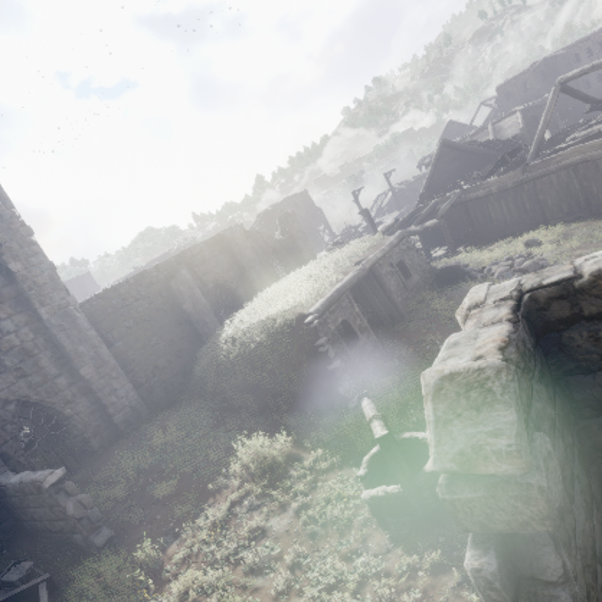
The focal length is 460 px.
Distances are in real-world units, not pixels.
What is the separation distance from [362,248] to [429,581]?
1318cm

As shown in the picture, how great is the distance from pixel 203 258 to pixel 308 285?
27.9 ft

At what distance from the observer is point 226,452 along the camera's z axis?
13.2 meters

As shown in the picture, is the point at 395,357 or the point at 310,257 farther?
the point at 310,257

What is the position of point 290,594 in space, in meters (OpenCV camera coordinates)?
(-0.19, 5.30, 8.03)

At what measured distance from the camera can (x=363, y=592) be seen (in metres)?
7.52

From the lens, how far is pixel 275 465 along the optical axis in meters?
11.8

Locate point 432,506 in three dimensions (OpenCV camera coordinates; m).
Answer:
(2.54, 3.95, 8.54)

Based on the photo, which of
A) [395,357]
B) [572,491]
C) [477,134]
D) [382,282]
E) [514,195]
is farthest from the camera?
[477,134]

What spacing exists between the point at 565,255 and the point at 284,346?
40.6ft

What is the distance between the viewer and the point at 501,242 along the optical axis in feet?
83.5

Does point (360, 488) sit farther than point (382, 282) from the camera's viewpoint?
No

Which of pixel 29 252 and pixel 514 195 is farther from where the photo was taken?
pixel 514 195

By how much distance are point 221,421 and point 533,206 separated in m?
20.2

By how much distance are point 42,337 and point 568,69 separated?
53.0 meters

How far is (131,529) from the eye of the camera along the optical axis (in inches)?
450

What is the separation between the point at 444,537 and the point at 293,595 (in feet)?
9.55

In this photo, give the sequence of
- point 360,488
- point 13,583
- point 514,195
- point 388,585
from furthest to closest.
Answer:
point 514,195 > point 13,583 > point 360,488 > point 388,585

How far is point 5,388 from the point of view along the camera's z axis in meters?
14.2

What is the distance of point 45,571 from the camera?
11.0 meters

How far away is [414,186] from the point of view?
219ft

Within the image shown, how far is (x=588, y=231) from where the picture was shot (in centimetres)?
2058

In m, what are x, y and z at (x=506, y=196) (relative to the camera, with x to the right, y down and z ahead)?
(11.64, -5.83, 26.04)
